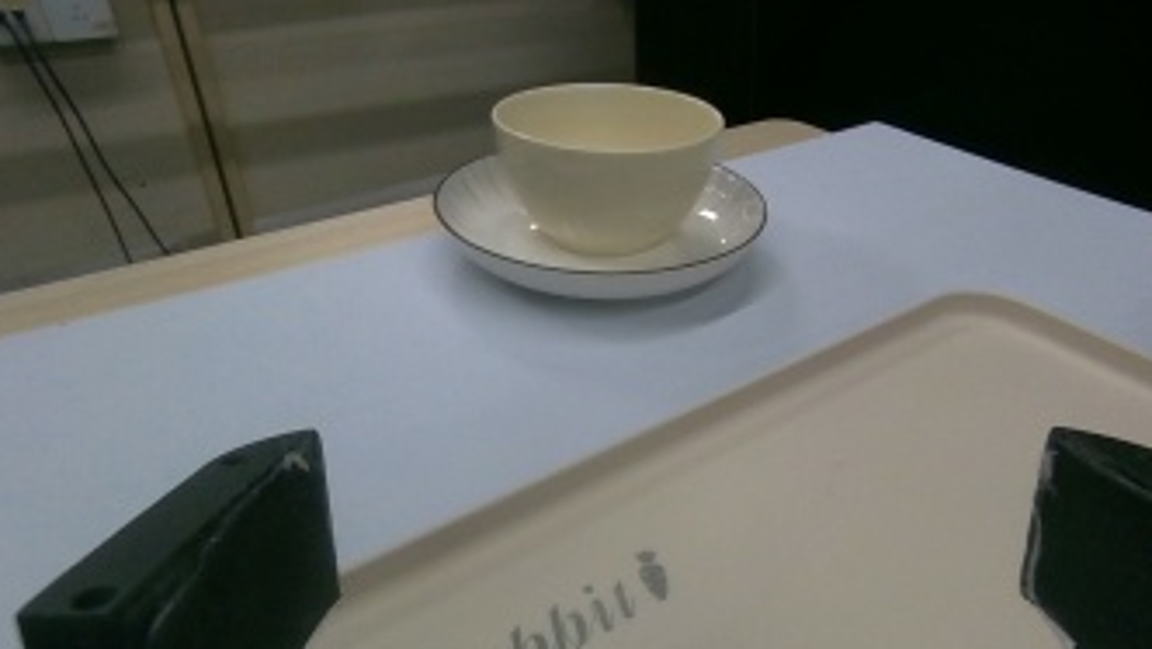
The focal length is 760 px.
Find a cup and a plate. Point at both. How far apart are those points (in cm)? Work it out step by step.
Cup: pixel (640, 185), depth ≈ 35.9 cm
Plate: pixel (730, 206), depth ≈ 43.2 cm
Difference across the image ≈ 5.6 cm
Depth difference = 43.2 - 35.9 = 7.3 cm
Distance = √(difference across the image² + depth difference²) = √(5.6² + 7.3²) = 9.2 cm
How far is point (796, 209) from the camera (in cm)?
48.3
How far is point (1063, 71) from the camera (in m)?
0.83
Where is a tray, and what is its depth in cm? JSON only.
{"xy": [720, 636], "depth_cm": 22.5}
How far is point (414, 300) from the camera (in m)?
0.38
